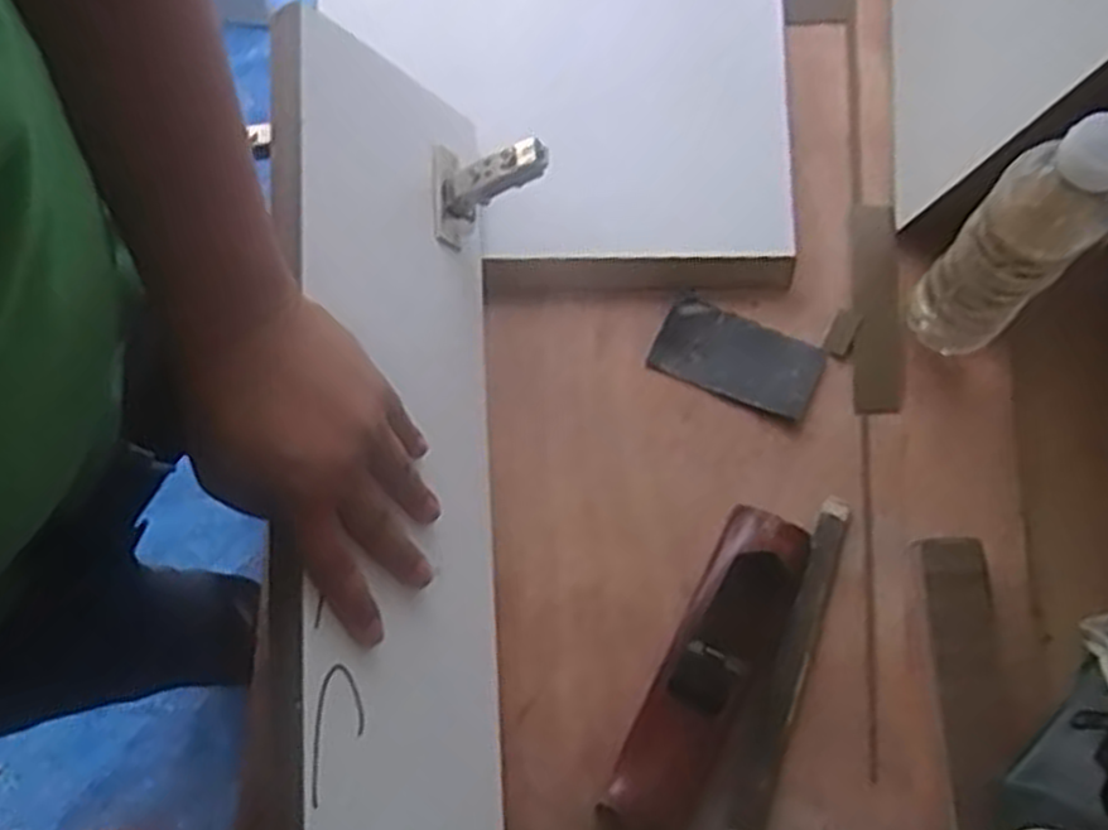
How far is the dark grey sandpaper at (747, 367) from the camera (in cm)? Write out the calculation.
Edge pixels: (660, 326), (816, 390)
Real span ≈ 10.5 cm
Span in the image = √((816 - 660)² + (390 - 326)²) = 169 px
Focal length ≈ 990 px
Distance from the camera = focal length × real span / span in the image = 990 × 10.5 / 169 = 61.5 cm
